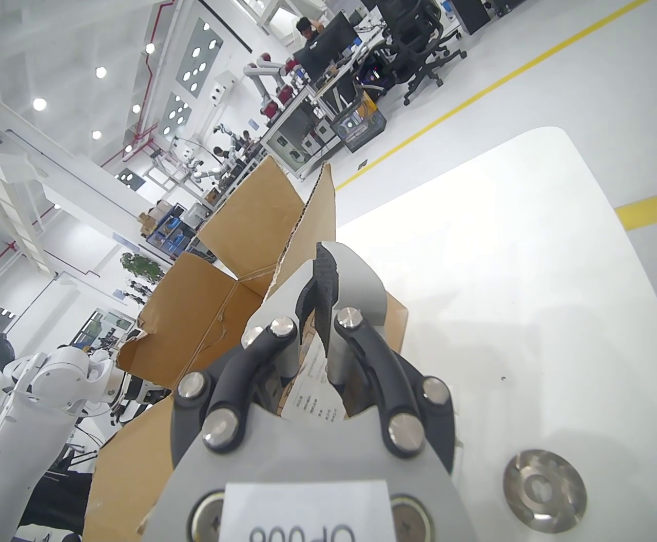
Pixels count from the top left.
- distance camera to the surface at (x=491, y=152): 0.41 metres
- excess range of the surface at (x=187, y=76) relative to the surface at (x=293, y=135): 2.50 metres
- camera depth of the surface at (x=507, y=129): 1.32 metres
